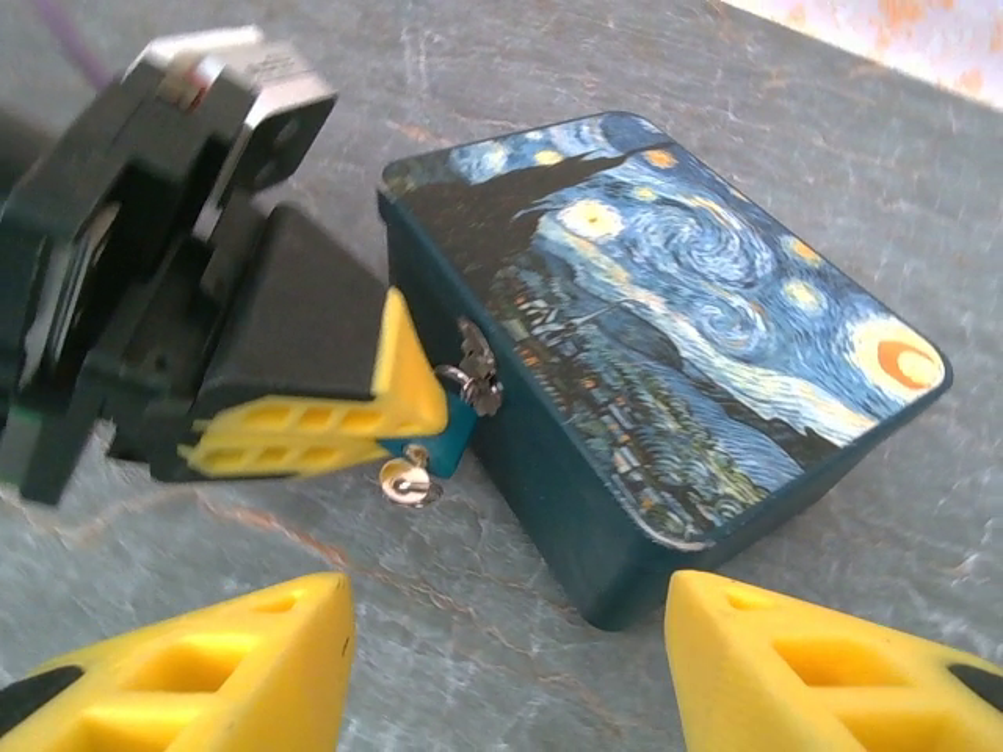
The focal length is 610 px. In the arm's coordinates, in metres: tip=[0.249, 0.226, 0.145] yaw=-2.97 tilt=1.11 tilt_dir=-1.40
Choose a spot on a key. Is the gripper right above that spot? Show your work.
Key: pixel (411, 475)
Where the gripper would land: (504, 724)
Gap right in the picture ~ -0.026 m
Gap up in the picture ~ 0.050 m
Picture right, in the arm's axes = (cos(yaw), sin(yaw)) = (cos(-2.97), sin(-2.97)) = (-0.985, -0.171)
Picture up, in the arm's axes = (-sin(yaw), cos(yaw)) = (0.171, -0.985)
Move = gap right * picture right + gap up * picture up = -0.026 * (-0.985, -0.171) + 0.050 * (0.171, -0.985) = (0.034, -0.045) m
Target = tip + move = (0.249, 0.226) + (0.034, -0.045) = (0.283, 0.181) m
Distance to move = sqrt(0.034**2 + (-0.045)**2) = 0.056 m
Lined up (within 0.02 m)? 0.056 >= 0.02, so no
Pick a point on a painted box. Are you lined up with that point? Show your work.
Painted box: pixel (674, 314)
Where the gripper would land: (504, 724)
Gap right in the picture ~ 0.054 m
Gap up in the picture ~ 0.104 m
Picture right, in the arm's axes = (cos(yaw), sin(yaw)) = (cos(-2.97), sin(-2.97)) = (-0.985, -0.171)
Picture up, in the arm's axes = (-sin(yaw), cos(yaw)) = (0.171, -0.985)
Move = gap right * picture right + gap up * picture up = 0.054 * (-0.985, -0.171) + 0.104 * (0.171, -0.985) = (-0.035, -0.112) m
Target = tip + move = (0.249, 0.226) + (-0.035, -0.112) = (0.214, 0.114) m
Distance to move = sqrt((-0.035)**2 + (-0.112)**2) = 0.117 m
Lined up (within 0.02 m)? 0.117 >= 0.02, so no
